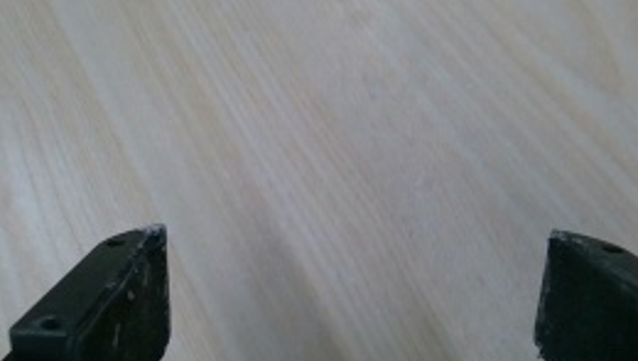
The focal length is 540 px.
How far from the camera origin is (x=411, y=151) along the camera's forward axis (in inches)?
6.02

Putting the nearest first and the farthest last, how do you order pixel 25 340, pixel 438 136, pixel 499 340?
pixel 25 340 < pixel 499 340 < pixel 438 136

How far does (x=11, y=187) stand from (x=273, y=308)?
3.39 inches

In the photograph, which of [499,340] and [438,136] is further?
[438,136]

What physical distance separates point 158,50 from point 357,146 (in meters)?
0.070

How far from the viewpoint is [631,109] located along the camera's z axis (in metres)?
0.155

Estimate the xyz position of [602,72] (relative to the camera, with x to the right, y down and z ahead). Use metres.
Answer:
(0.082, -0.031, 0.159)

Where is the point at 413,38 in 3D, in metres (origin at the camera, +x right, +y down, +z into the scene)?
(0.028, -0.043, 0.166)

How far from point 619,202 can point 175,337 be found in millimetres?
124

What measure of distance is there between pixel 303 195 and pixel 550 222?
2.64 inches

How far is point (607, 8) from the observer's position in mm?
167

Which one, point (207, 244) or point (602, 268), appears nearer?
point (602, 268)

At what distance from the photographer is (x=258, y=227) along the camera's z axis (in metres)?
0.147

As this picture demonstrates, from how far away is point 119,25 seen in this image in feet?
0.565

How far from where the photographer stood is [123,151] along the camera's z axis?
157mm

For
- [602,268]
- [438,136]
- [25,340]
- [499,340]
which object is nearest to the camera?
[25,340]

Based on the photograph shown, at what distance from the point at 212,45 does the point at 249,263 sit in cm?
7.1

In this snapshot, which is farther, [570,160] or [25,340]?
[570,160]

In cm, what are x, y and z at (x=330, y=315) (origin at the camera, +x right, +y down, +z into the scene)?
(0.3, 3.5, 13.8)

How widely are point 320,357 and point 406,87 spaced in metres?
0.081

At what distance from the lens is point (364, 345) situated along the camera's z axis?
135mm

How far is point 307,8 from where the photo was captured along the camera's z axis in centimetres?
17.1

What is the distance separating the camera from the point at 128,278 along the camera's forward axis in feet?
0.254
